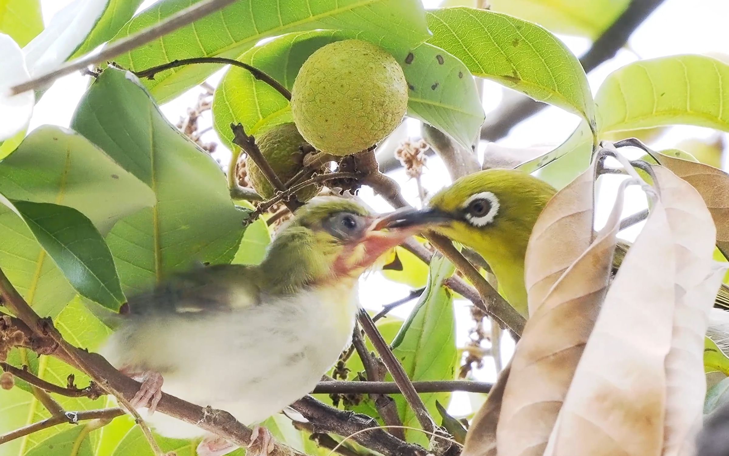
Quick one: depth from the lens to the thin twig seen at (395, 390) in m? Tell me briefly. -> About 0.209 m from the camera.
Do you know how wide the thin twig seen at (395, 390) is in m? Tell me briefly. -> Maybe 0.003 m.
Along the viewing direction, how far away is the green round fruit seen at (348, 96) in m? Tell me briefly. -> Estimated at 0.180 m.
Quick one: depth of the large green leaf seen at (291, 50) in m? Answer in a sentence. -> The large green leaf seen at (291, 50) sits about 0.204 m away.
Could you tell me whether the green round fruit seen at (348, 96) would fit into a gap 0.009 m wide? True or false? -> False
